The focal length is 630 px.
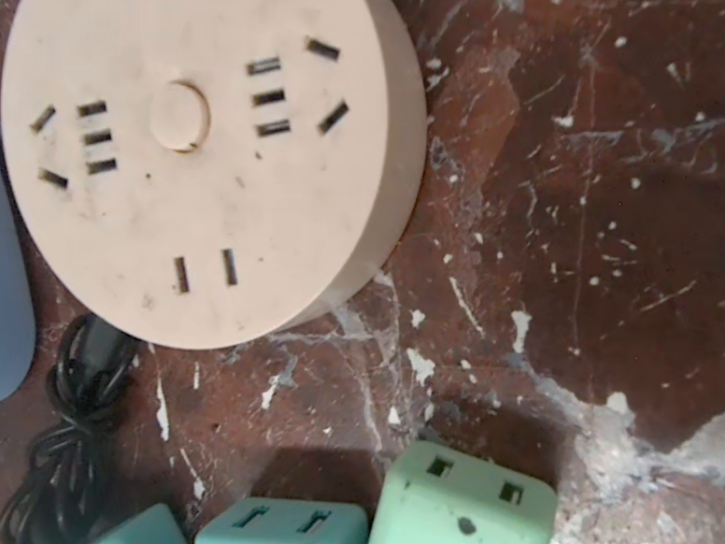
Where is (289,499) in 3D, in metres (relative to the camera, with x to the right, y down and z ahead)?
(-0.019, 0.060, 0.183)

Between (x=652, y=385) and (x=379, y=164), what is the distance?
8.2cm

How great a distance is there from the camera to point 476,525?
0.140m

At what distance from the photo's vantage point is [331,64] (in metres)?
0.137

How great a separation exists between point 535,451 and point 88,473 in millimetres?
128

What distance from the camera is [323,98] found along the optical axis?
0.138m

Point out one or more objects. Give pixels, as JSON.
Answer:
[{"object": "small black cable", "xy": [71, 442]}]

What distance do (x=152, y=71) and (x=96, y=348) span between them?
0.075 metres

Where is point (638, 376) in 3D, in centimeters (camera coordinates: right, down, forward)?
(6.8, 2.4, 14.6)

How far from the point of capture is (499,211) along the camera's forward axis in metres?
0.155

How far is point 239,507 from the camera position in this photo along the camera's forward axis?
0.183 m

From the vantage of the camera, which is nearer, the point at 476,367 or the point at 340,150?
the point at 340,150

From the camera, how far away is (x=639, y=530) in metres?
0.150

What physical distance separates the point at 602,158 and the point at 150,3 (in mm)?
109

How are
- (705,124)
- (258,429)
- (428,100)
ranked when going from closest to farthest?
(705,124)
(428,100)
(258,429)

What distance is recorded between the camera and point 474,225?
0.158 metres

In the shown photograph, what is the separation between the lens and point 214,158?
0.150 metres

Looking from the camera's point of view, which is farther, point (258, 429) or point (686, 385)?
point (258, 429)
